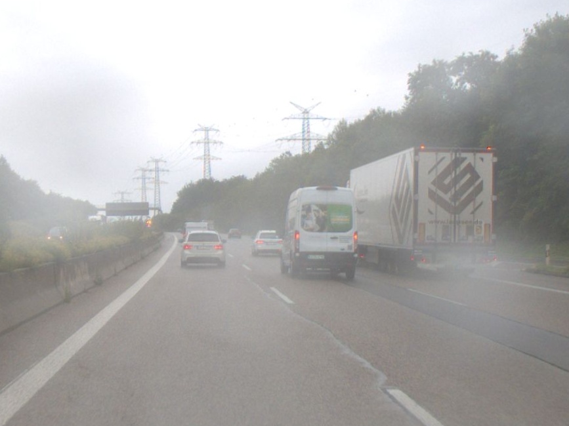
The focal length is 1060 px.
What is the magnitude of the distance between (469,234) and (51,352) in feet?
69.2

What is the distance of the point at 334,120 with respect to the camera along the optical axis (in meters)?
32.1

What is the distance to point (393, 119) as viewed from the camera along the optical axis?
32234mm

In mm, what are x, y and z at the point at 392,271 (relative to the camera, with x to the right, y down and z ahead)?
(3285, 1688, 32391)

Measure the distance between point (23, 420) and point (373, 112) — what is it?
24788 mm

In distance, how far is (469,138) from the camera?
3229cm

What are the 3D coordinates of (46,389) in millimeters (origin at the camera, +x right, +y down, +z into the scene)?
(-2316, 1639, 10180)

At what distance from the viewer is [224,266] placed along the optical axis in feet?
130

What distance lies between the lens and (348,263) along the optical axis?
31.5 metres

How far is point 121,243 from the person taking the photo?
129 feet

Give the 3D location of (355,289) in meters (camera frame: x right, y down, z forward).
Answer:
(2.13, 2.21, 32.09)

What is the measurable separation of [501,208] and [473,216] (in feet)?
2.83

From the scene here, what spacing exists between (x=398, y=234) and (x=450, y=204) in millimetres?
1787

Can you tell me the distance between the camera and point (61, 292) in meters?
21.1

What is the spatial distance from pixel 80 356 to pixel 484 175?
21871 mm

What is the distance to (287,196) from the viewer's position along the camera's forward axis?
3158 centimetres

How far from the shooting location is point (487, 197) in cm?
3243
